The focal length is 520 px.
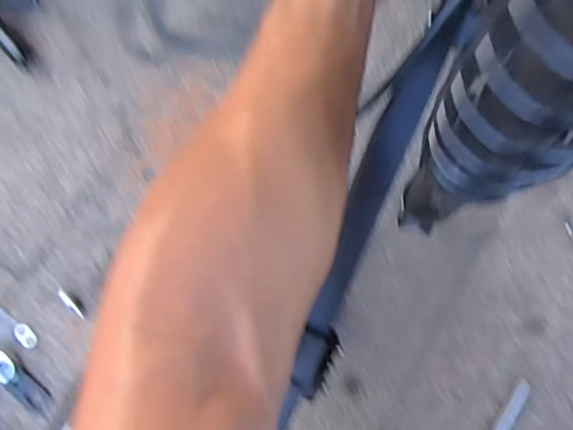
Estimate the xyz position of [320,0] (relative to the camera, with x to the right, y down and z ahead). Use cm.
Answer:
(1.7, -10.9, 26.7)

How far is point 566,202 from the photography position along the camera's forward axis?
1.915 ft

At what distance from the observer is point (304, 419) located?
0.527 m

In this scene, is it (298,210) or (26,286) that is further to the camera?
(26,286)

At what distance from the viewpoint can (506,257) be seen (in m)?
0.573

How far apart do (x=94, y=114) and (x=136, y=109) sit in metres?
0.049

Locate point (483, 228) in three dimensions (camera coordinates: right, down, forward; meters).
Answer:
(0.215, 0.015, 0.575)

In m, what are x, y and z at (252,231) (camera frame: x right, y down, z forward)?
(-0.013, 0.007, 0.206)

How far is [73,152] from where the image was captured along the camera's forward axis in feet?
1.964

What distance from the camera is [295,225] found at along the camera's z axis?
0.219m

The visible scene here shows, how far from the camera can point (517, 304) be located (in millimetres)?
563

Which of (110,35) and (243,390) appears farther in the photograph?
(110,35)

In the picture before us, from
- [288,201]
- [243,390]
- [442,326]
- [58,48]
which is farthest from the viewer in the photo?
[58,48]

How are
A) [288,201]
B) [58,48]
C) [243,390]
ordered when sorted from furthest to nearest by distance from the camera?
[58,48]
[288,201]
[243,390]

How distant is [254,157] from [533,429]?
47.0cm

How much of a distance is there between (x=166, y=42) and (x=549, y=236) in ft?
1.625

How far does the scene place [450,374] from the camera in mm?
544

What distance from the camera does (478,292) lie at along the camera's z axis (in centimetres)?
56.3

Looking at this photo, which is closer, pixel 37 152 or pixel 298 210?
pixel 298 210

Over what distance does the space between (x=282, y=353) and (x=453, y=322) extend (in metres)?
0.399

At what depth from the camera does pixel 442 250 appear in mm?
569

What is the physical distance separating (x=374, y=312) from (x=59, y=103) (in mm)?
431

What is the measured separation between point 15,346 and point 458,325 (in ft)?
1.520
